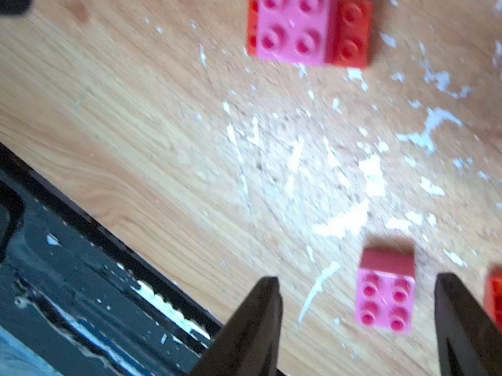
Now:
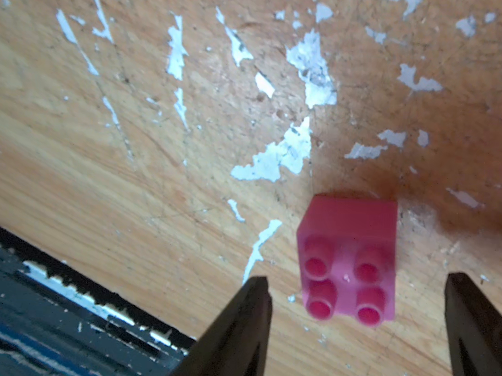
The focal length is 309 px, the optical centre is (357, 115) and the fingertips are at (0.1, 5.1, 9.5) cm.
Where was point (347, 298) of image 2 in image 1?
[384, 314]
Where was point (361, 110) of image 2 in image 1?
[398, 200]
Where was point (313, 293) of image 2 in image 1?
[364, 308]
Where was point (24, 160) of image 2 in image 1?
[173, 208]
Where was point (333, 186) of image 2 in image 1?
[376, 244]
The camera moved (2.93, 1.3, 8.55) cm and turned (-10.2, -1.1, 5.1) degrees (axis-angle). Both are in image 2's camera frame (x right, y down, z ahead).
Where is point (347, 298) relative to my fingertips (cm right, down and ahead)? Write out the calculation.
Match in image 1: (384, 314)
Lens distortion: small, but non-square pixels can throw off triangulation
Depth by eye ~ 10.1 cm
Right of the camera ~ -0.3 cm
Down from the camera ~ 5.6 cm
Offset = (right, down, depth) - fingertips = (-0.3, 5.6, 10.1) - (0.1, 5.1, 9.5) = (-0.4, 0.5, 0.6) cm
Between the fingers? yes
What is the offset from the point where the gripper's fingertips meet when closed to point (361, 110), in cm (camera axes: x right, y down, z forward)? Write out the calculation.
Match in image 1: (398, 200)
Lens distortion: small
Without the rotation = (398, 200) rotated by (10.2, 1.1, -5.1) degrees = (407, 139)
Shift in x = 407 - 361 = 46 px
Pixels from centre = 407 - 357 = 50 px
Depth = (focal length * move right - pixels from centre * move ahead) / shift = (309 * 2.93 - 50 * 8.55) / 46 = (905.37 - 427.5) / 46 = 477.87 / 46 = 10.4 cm
Right of the camera = (x - centre x) * depth / focal length = (361 - 357) * 10.4 / 309 = 0.1 cm
Down from the camera = (y - centre y) * depth / focal length = (110 - 115) * 10.4 / 309 = -0.2 cm
Offset = (right, down, depth) - fingertips = (0.1, -0.2, 10.4) - (0.1, 5.1, 9.5) = (0.0, -5.3, 0.9) cm
Between the fingers? no
